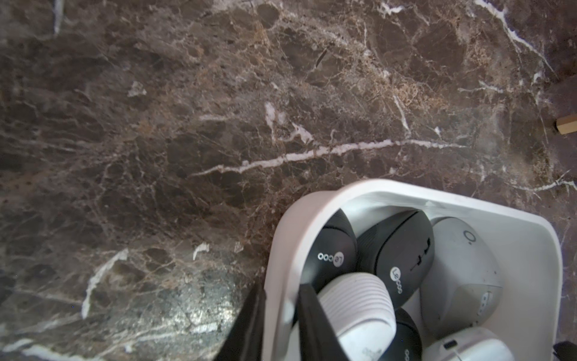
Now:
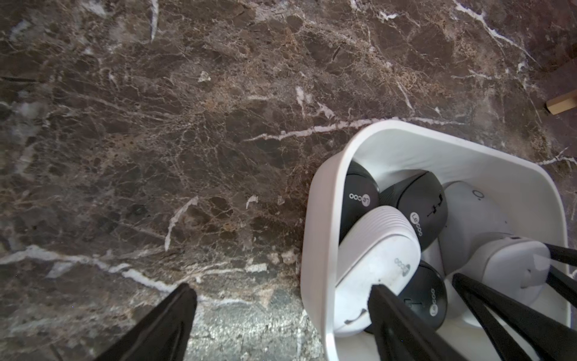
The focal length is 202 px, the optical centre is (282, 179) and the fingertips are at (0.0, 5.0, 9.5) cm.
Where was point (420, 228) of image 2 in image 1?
[400, 285]
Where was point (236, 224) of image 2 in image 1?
[180, 279]
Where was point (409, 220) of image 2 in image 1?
[388, 281]
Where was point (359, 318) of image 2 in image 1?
out of view
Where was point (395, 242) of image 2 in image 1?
[366, 330]
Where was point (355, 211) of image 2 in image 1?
[324, 273]
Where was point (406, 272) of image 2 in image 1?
[376, 356]
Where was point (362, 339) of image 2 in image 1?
out of view
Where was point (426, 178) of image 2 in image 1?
[414, 221]
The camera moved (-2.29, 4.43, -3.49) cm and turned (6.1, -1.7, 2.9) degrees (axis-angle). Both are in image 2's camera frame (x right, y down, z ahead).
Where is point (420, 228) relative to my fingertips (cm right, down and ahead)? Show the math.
Match in image 1: (400, 285)
Lens distortion: small
With the camera's turn undone = (400, 285) rotated by (-6.1, 1.7, -2.9) degrees = (422, 310)
Shift in y = 310 - 228 = 82 px
Pixels from centre = 310 - 179 = 131 px
Depth = (focal length * move down - pixels from centre * move ahead) / shift = (202 * 4.43 - 131 * (-3.49)) / 82 = (894.86 - (-457.19)) / 82 = 1352.05 / 82 = 16.5 cm
Right of the camera: about 11.3 cm
Down from the camera: about 3.7 cm
From the fingertips = (right, down, depth) - fingertips = (11.3, 3.7, 16.5) - (0.0, 5.0, 9.5) = (11.3, -1.3, 7.0) cm
Between the fingers? no
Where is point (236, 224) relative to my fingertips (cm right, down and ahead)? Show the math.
Match in image 1: (180, 279)
Lens distortion: small
With the camera's turn undone = (180, 279) rotated by (-6.1, 1.7, -2.9) degrees = (187, 311)
Shift in y = 311 - 224 = 87 px
Pixels from centre = 311 - 179 = 132 px
Depth = (focal length * move down - pixels from centre * move ahead) / shift = (202 * 4.43 - 132 * (-3.49)) / 87 = (894.86 - (-460.68)) / 87 = 1355.54 / 87 = 15.6 cm
Right of the camera: about -3.5 cm
Down from the camera: about 3.2 cm
From the fingertips = (right, down, depth) - fingertips = (-3.5, 3.2, 15.6) - (0.0, 5.0, 9.5) = (-3.5, -1.8, 6.1) cm
Between the fingers? no
